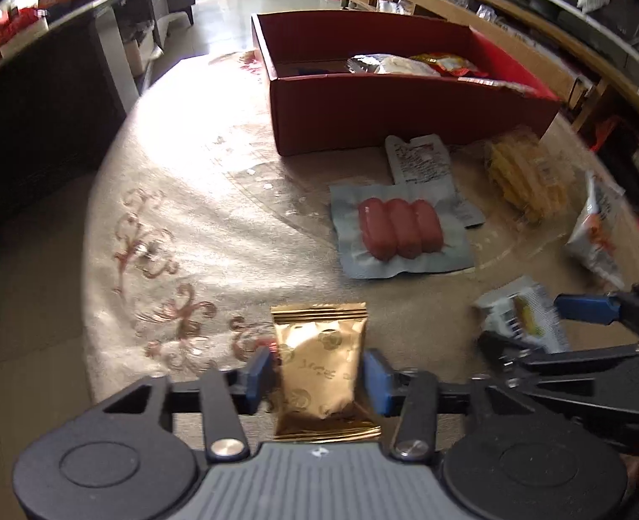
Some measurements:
i need the depth for the point at x=481, y=326
Measure in inches.
6.7 inches.

What is the true 3D distance from the gold snack packet at x=318, y=368 to the point at x=352, y=21? Measure in inches. If it isn't there, say unknown.
13.8 inches.

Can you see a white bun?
Nope.

how far is it the point at x=175, y=161 to the point at x=504, y=472
Measure in inches.
10.4 inches.

Where in the image can you see the red box? If it isn't there, say unknown.
x=400, y=102

